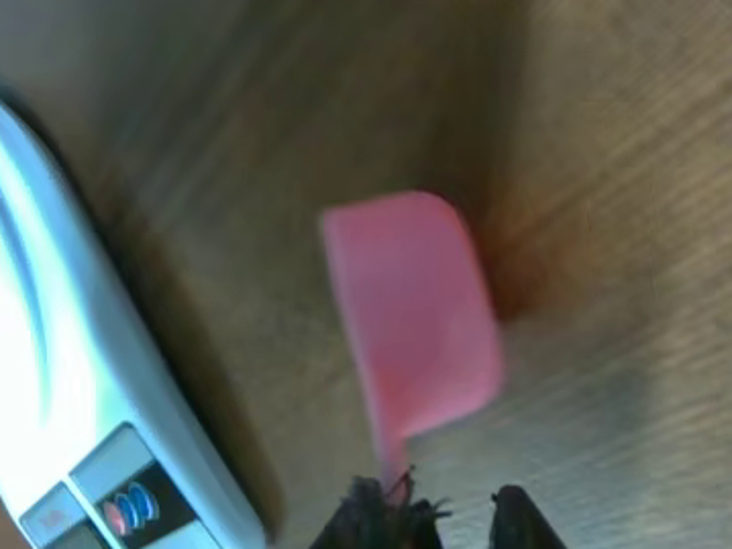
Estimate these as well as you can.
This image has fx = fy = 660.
From where the picture was taken, point x=347, y=333 is about 177 mm away.
The estimated depth of point x=37, y=223 from the camera is 229 mm.
The camera is separated from point x=319, y=33 by 158 mm.
Measured in 3D, the distance from point x=319, y=33 to point x=54, y=54 is 126 mm.
The scene depth at point x=698, y=537 is 125 mm.
